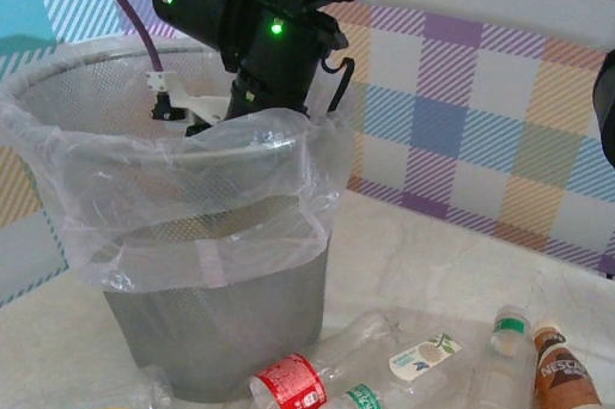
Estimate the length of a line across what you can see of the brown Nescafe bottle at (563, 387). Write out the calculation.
Real span ≈ 5.5 cm
Edge pixels: (537, 399), (590, 377)
Span in the image = √((590 − 537)² + (399 − 377)²) = 57 px
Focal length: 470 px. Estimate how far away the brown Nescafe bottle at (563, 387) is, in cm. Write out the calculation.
Depth = focal length × real span / span in the image = 470 × 5.5 / 57 = 45.4 cm
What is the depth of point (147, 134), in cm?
48.2
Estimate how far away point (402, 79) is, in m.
0.750
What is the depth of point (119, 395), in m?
0.392
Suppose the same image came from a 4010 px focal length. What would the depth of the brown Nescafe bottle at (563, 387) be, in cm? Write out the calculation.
Depth = focal length × real span / span in the image = 4010 × 5.5 / 57 = 386.9 cm
